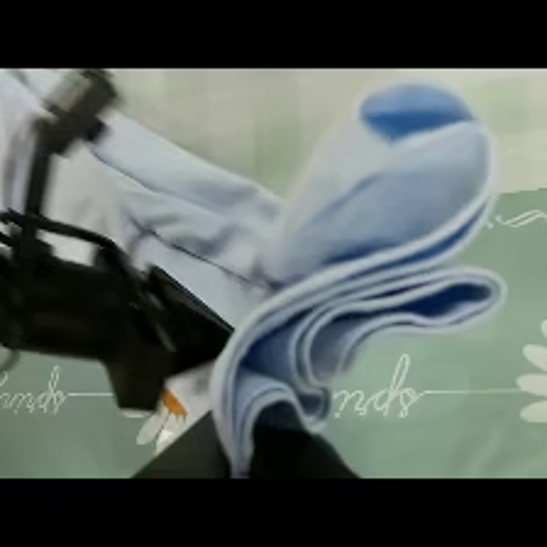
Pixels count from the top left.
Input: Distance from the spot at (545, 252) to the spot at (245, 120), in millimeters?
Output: 245
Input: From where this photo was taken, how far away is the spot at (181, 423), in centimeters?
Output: 46.5
